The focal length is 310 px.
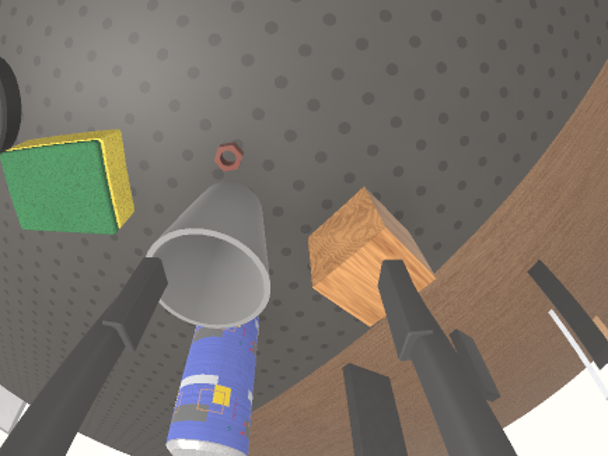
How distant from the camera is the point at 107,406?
15.17 inches

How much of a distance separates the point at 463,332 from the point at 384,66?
193.8cm

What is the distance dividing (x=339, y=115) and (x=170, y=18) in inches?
4.82

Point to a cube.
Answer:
(360, 255)

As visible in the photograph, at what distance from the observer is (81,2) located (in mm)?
128

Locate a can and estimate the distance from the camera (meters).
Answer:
[216,397], 0.170 meters

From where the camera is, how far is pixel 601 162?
1.14 meters

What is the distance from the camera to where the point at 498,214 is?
126.9 centimetres

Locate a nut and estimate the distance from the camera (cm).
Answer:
(226, 162), 19.2 cm

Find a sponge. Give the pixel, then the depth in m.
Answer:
[70, 182], 0.160 m

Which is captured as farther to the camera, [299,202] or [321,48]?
[299,202]

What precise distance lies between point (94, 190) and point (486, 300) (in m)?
1.89

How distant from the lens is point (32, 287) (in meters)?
0.25

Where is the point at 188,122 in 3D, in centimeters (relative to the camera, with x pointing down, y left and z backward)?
(-6.7, 7.3, -18.0)

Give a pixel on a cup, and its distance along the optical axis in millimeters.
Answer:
[215,265], 197 millimeters

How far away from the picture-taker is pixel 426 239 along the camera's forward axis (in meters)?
0.23

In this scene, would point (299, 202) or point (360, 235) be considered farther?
point (299, 202)

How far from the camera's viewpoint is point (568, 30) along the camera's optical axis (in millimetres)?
144

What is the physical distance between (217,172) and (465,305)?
1743mm

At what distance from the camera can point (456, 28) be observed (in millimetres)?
154

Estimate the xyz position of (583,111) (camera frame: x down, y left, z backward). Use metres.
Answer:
(-0.548, -1.361, -1.000)
